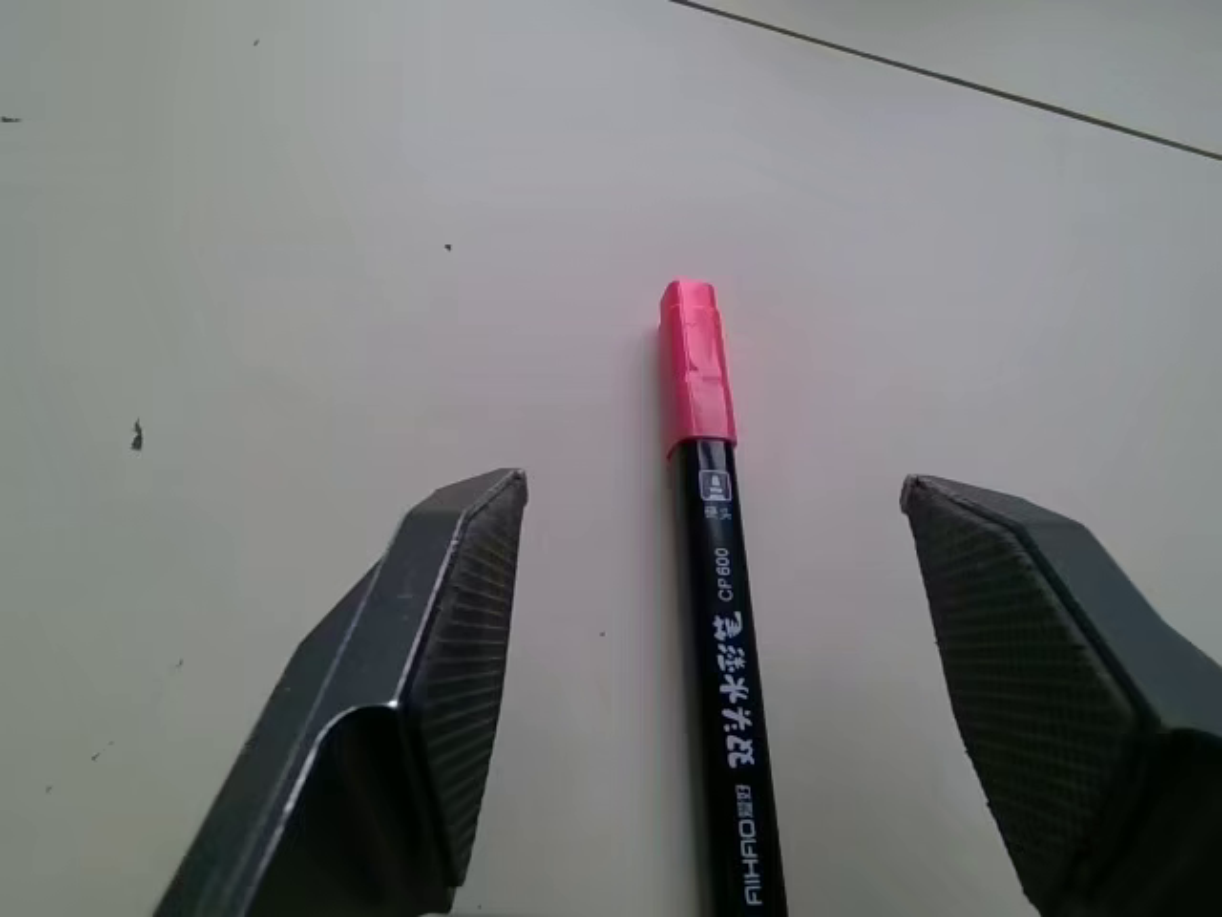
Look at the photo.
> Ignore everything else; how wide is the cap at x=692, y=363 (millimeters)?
I'd say 13 mm.
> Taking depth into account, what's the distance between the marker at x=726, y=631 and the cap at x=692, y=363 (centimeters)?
Somewhere around 5.1 cm.
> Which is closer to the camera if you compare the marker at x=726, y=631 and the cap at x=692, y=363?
The marker is nearer.
